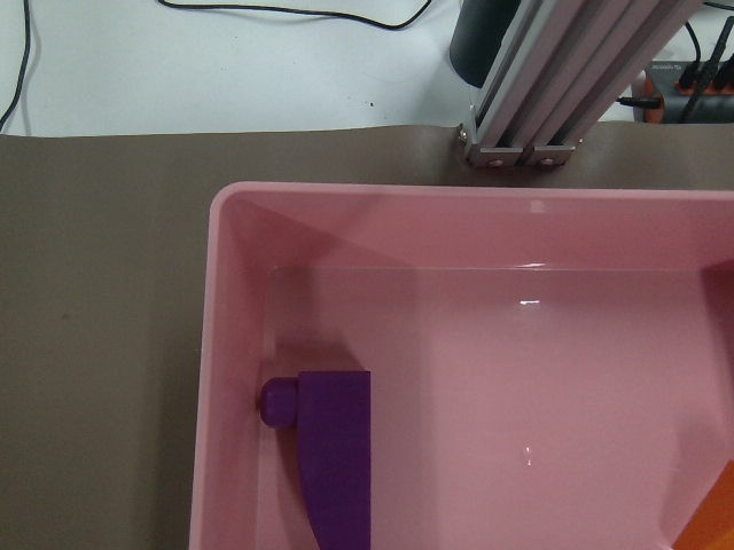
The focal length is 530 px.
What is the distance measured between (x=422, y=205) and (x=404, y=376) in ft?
0.377

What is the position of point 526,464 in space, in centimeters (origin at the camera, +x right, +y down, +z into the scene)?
(9.1, 10.6, 30.4)

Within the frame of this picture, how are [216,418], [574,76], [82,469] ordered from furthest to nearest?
[82,469]
[574,76]
[216,418]

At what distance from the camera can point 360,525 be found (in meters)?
0.261

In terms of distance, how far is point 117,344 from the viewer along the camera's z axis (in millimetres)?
311

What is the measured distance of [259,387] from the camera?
0.304 m

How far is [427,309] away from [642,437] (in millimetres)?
145

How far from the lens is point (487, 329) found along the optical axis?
32.2cm

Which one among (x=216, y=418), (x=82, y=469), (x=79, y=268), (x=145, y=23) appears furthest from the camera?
(x=145, y=23)

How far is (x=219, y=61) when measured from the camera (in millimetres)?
484

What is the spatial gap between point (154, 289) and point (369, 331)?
0.132m

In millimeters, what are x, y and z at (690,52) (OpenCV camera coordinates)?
(309, -216, 507)

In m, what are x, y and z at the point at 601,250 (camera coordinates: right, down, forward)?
(0.132, -0.016, 0.302)

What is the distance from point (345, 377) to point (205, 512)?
0.323 feet

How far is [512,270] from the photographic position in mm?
331

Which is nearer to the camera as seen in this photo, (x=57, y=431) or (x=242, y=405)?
(x=242, y=405)

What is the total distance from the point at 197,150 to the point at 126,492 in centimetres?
20.7

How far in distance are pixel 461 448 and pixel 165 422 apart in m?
0.168

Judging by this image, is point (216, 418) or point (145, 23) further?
point (145, 23)

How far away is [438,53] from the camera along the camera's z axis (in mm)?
496

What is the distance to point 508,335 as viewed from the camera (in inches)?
12.65

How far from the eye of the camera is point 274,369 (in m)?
0.310

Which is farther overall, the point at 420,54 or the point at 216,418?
the point at 420,54
